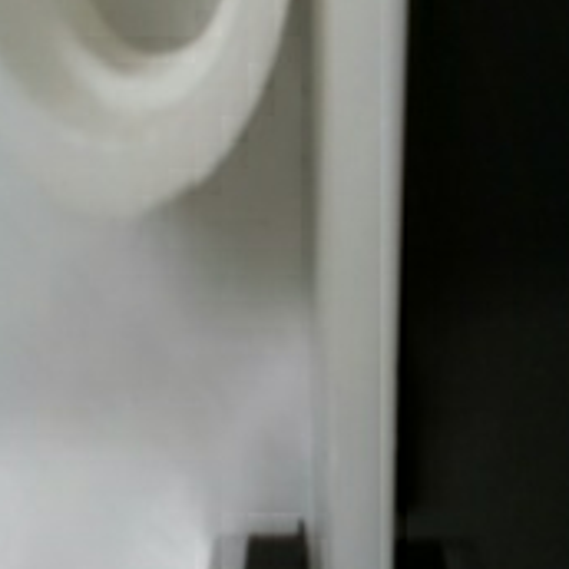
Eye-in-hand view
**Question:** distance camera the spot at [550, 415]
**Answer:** approximately 9.9 centimeters

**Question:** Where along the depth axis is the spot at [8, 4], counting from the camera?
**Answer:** approximately 7.2 centimeters

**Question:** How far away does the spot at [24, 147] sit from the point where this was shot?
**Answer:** approximately 7.1 centimeters

